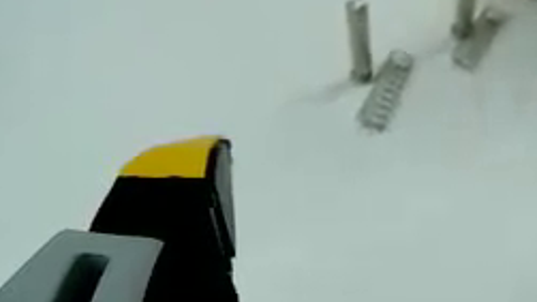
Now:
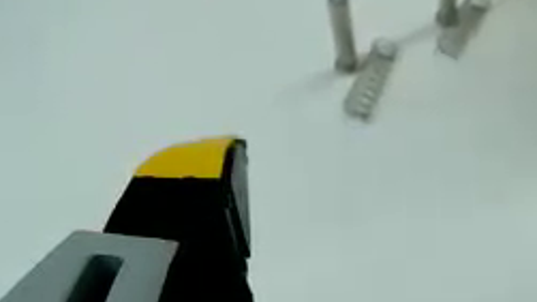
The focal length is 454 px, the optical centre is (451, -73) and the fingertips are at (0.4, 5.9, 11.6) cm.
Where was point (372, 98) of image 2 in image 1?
[388, 109]
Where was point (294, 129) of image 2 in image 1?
[305, 137]
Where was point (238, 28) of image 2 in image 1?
[250, 34]
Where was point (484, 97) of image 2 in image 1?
[498, 111]
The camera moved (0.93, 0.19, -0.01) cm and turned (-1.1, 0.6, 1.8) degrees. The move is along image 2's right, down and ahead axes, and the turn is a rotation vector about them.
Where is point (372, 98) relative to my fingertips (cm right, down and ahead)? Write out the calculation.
Match in image 1: (388, 109)
Lens distortion: noticeable, but triangulation still works here
Without the rotation = (388, 109) rotated by (1.1, -0.6, -1.8) degrees = (389, 101)
Shift in x = 389 − 372 = 17 px
Pixels from centre = 389 − 451 = -62 px
Depth = (focal length × move right − pixels from centre × move ahead) ÷ shift = (454 × 0.93 − (-62) × (-0.01)) ÷ 17 = (422.22 − 0.62) ÷ 17 = 421.6 ÷ 17 = 24.8 cm
Right of the camera ≈ -4.6 cm
Down from the camera ≈ 9.9 cm
Offset = (right, down, depth) − fingertips = (-4.6, 9.9, 24.8) − (0.4, 5.9, 11.6) = (-5.0, 4.0, 13.2) cm
Between the fingers? no
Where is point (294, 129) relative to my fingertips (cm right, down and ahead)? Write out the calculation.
Match in image 1: (305, 137)
Lens distortion: too large to triangulate
Estimated depth ≈ 22.3 cm
Right of the camera ≈ -8.7 cm
Down from the camera ≈ 11.2 cm
Offset = (right, down, depth) − fingertips = (-8.7, 11.2, 22.3) − (0.4, 5.9, 11.6) = (-9.1, 5.3, 10.7) cm
Between the fingers? no
